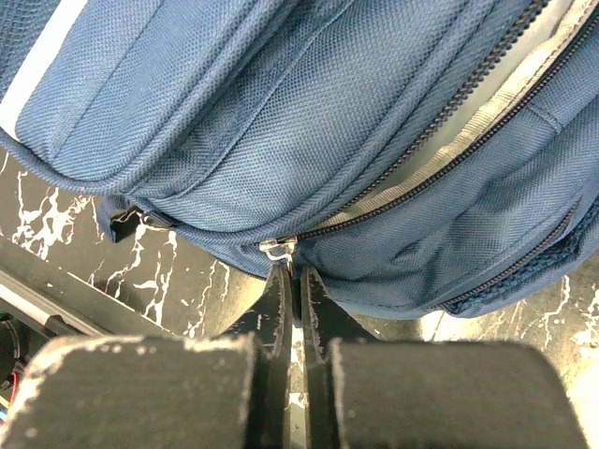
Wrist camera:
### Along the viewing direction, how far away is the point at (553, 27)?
Approx. 9.7 centimetres.

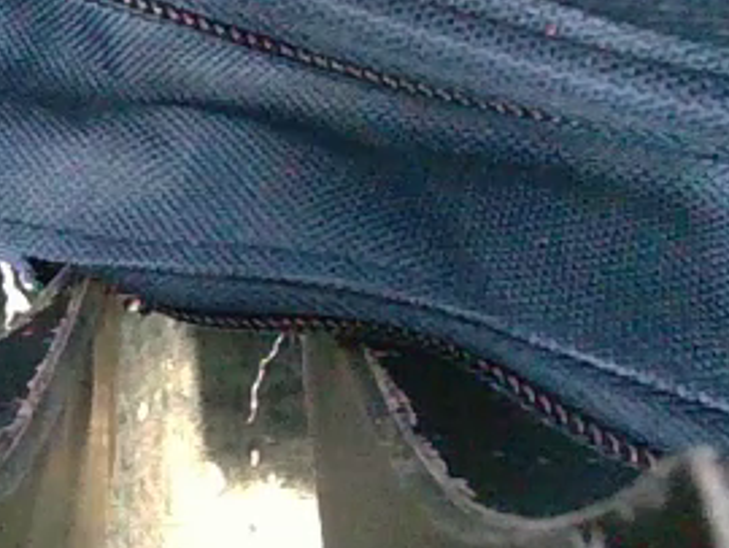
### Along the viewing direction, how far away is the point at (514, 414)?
Approx. 9.6 centimetres.

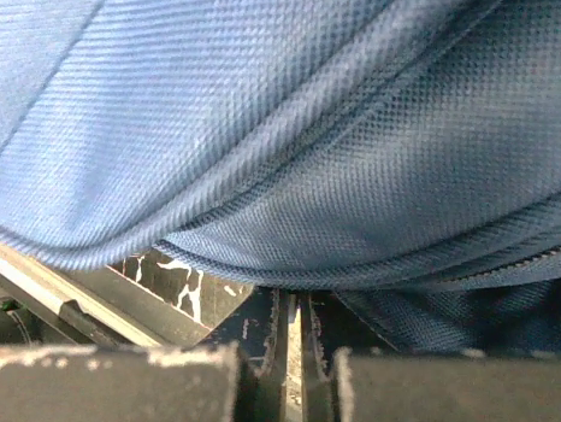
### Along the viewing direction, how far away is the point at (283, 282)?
Approx. 9.8 centimetres.

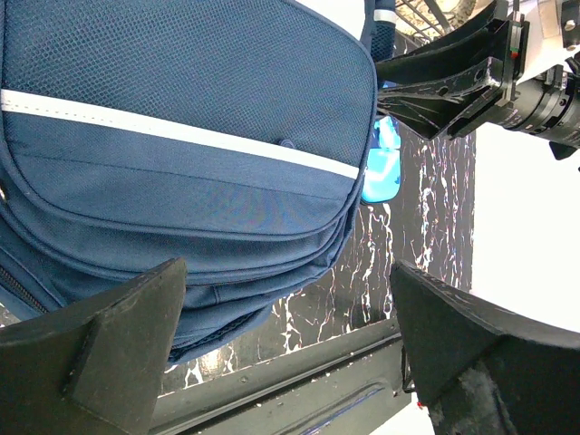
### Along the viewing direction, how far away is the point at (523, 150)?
Approx. 79.9 centimetres.

